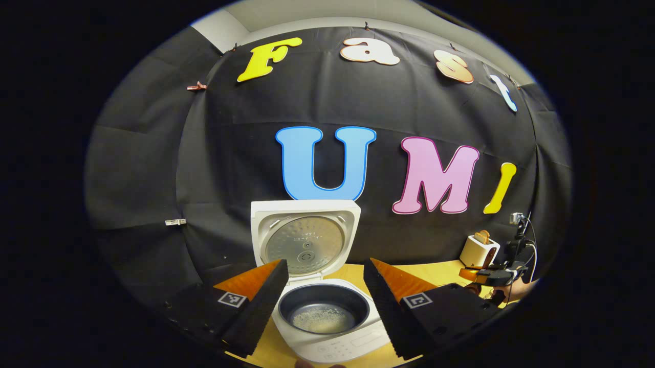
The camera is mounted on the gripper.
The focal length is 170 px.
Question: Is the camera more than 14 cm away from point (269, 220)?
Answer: yes

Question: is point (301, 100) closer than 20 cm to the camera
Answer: no

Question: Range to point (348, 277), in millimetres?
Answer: 604 mm

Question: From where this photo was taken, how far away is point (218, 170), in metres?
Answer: 0.598 m

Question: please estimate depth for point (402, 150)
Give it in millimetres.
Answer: 472 mm

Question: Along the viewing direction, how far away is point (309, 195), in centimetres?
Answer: 56.5 cm

